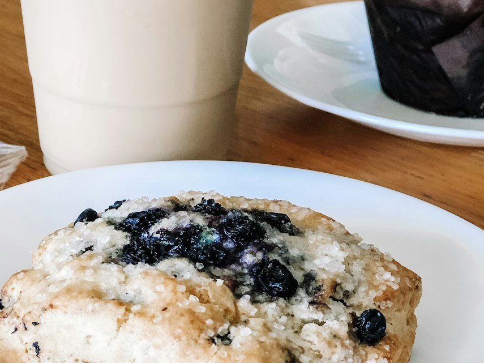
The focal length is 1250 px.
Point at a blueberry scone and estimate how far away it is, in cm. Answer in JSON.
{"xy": [210, 331], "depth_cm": 28.8}
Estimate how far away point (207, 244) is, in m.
0.312
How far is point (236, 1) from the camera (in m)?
0.396
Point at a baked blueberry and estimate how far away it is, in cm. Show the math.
Location: (141, 220)
Edge pixels: (117, 229), (166, 211)
Size in the image = sqrt((166 - 117)**2 + (229 - 211)**2) = 52 px
Physical size ~ 1.4 cm
Depth = focal length * physical size / size in the image = 1250 * 1.4 / 52 = 33.7 cm
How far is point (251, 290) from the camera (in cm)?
30.1
